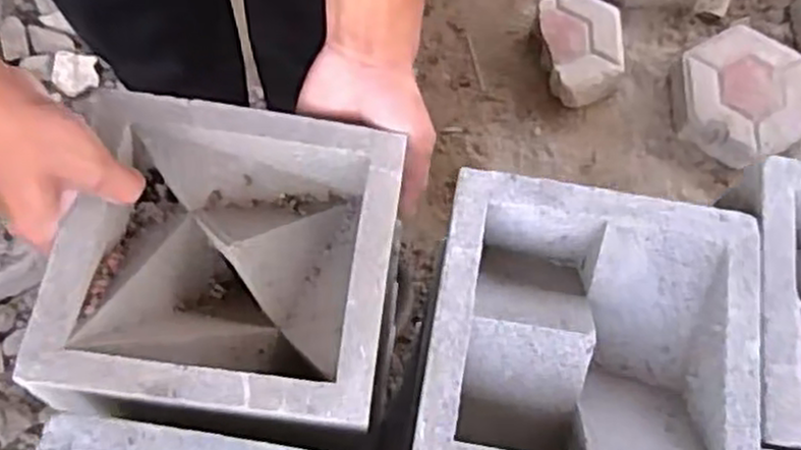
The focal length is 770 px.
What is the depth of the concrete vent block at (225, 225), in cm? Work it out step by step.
Endpoints: (49, 255), (391, 304)
True size ≈ 22.0 cm
Apparent size = √((391 − 49)² + (304 − 255)²) = 345 px
Depth = focal length × true size ÷ apparent size = 770 × 22.0 ÷ 345 = 49.1 cm
